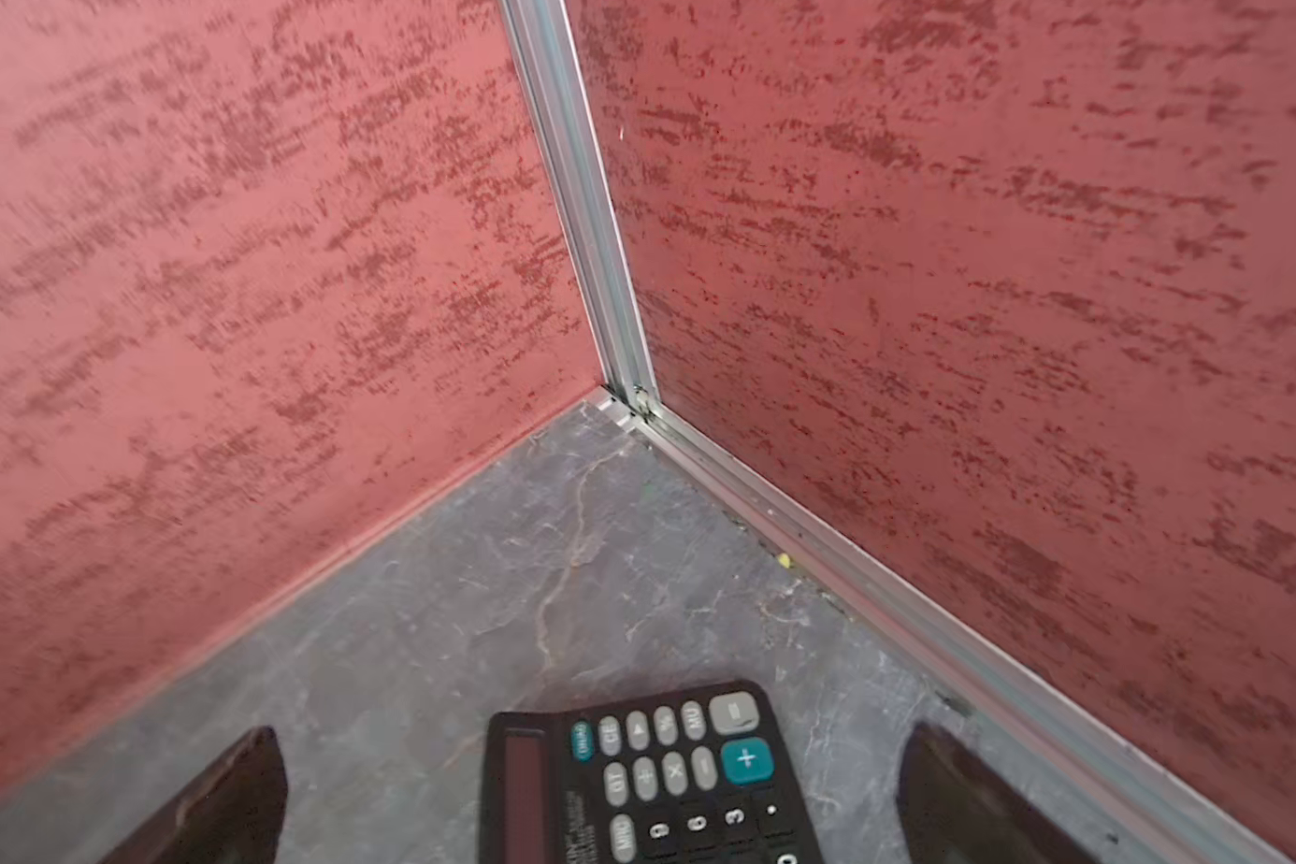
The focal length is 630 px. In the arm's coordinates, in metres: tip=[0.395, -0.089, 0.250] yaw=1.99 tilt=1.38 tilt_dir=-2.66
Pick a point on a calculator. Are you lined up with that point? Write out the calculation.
Calculator: pixel (710, 828)
Going straight down, the gripper lands: below the picture
Error right in the picture ~ -0.011 m
Error up in the picture ~ 0.069 m
Picture right, in the arm's axes = (cos(yaw), sin(yaw)) = (cos(1.99), sin(1.99)) = (-0.407, 0.913)
Picture up, in the arm's axes = (-sin(yaw), cos(yaw)) = (-0.913, -0.407)
Move = error right * picture right + error up * picture up = -0.011 * (-0.407, 0.913) + 0.069 * (-0.913, -0.407) = (-0.059, -0.038) m
Goal = tip + move = (0.395, -0.089) + (-0.059, -0.038) = (0.336, -0.127) m
Distance to move = sqrt((-0.059)**2 + (-0.038)**2) = 0.070 m
Lined up (within 0.02 m)? 0.070 >= 0.02, so no
